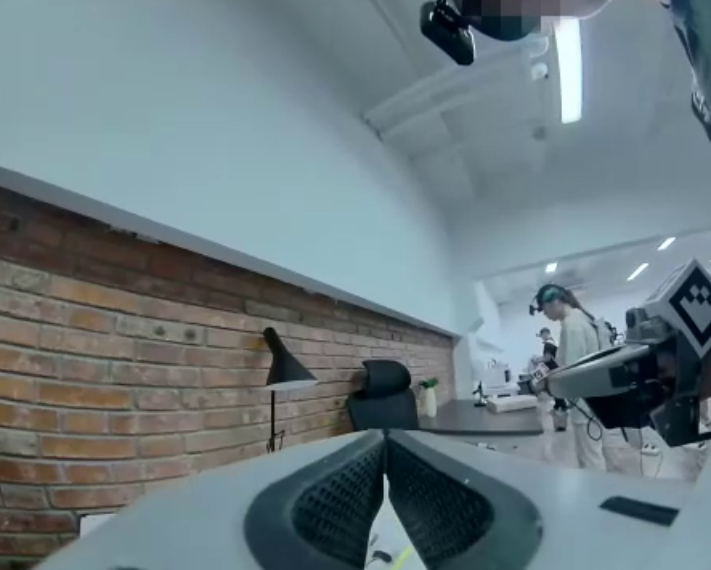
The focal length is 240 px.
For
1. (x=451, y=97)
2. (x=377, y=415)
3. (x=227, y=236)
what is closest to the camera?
(x=227, y=236)

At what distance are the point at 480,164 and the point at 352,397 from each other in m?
2.688

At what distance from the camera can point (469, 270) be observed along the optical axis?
2.633 metres

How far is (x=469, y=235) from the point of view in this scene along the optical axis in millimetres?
2762

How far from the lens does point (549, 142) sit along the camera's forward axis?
6.340 feet

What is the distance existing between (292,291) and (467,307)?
85.13 inches

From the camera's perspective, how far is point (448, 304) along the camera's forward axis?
224.3cm

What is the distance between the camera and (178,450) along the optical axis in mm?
481

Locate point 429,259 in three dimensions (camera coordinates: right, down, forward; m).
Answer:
(0.637, -0.232, 2.048)

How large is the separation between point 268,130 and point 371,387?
1.138m

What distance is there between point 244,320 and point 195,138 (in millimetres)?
581

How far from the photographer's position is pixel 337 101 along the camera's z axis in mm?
1382

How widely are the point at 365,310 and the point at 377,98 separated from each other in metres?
1.602

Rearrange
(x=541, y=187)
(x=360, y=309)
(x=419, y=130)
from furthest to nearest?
(x=541, y=187) → (x=419, y=130) → (x=360, y=309)

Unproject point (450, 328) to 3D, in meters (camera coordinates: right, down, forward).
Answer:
(0.886, 0.399, 2.133)

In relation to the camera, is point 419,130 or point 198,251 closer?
point 198,251

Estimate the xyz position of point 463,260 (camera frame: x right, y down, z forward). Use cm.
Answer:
(126.5, -30.6, 270.9)

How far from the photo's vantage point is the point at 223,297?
0.736 m

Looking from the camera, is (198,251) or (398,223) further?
(398,223)

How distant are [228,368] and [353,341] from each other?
25.04 inches

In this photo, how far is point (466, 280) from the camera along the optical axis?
2616 mm

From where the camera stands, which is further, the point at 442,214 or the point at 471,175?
the point at 442,214

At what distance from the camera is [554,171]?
2283 millimetres
